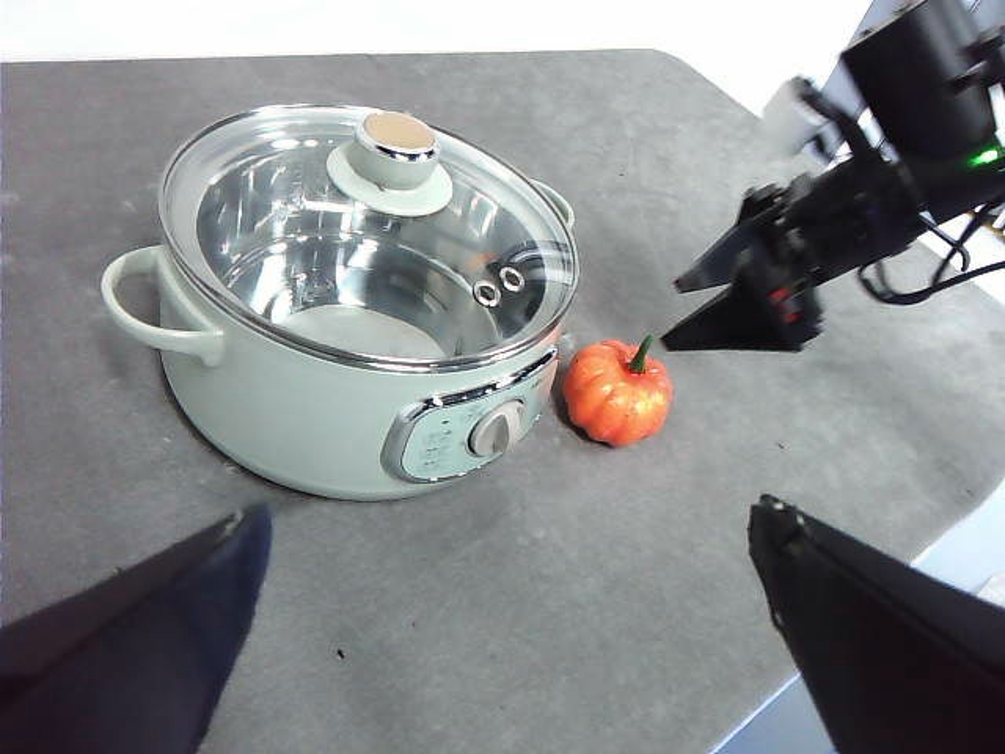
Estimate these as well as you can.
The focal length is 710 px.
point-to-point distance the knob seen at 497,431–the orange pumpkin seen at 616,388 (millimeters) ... 141
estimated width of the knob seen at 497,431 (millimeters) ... 35
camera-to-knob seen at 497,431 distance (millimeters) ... 405
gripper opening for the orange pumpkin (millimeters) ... 81
